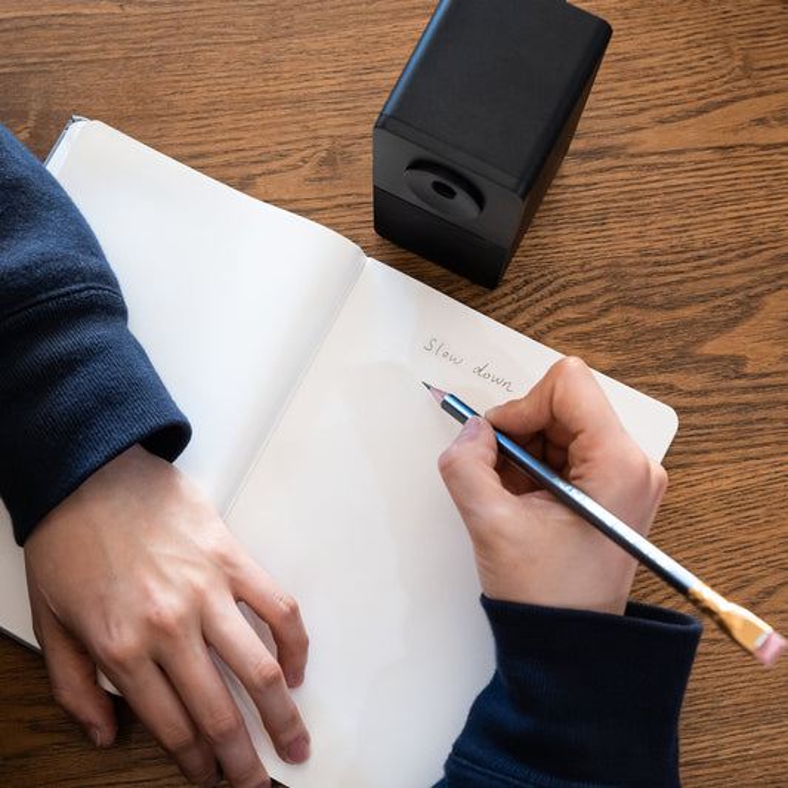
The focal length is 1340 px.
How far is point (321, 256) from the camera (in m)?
0.650
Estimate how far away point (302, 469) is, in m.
0.631
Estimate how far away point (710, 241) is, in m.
0.669
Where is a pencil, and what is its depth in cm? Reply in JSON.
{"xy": [634, 543], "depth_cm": 56.3}
